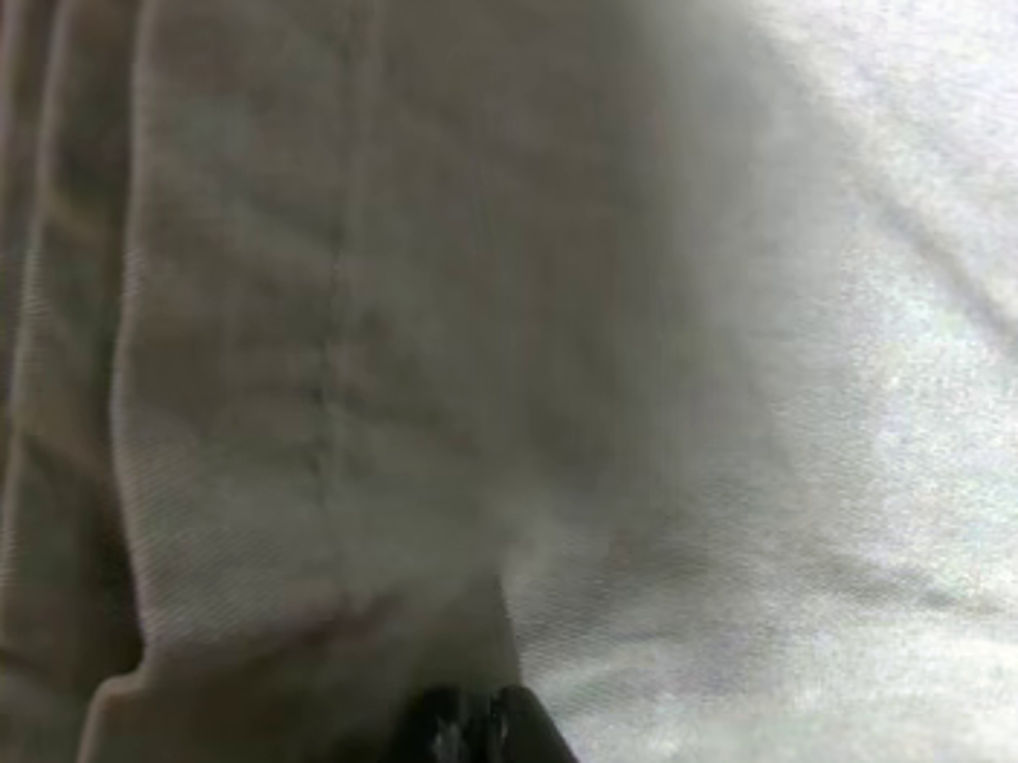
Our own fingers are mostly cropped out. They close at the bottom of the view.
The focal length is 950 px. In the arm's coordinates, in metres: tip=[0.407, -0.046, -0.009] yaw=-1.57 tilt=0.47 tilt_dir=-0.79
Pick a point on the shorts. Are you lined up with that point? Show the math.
Shorts: at (848, 314)
Spot straight below the gripper: (438, 695)
Offset right in the image ≈ 0.052 m
Offset up in the image ≈ 0.042 m
Image right, in the arm's axes = (cos(yaw), sin(yaw)) = (cos(-1.57), sin(-1.57)) = (0.001, -1.000)
Image up, in the arm's axes = (-sin(yaw), cos(yaw)) = (1.000, 0.001)
Move = offset right × image right + offset up × image up = 0.052 × (0.001, -1.000) + 0.042 × (1.000, 0.001) = (0.042, -0.052) m
Target = tip + move = (0.407, -0.046) + (0.042, -0.052) = (0.449, -0.098) m
Distance to move = √(0.042² + (-0.052)²) = 0.067 m
Lined up (within 0.02 m)? 0.067 ≥ 0.02, so no
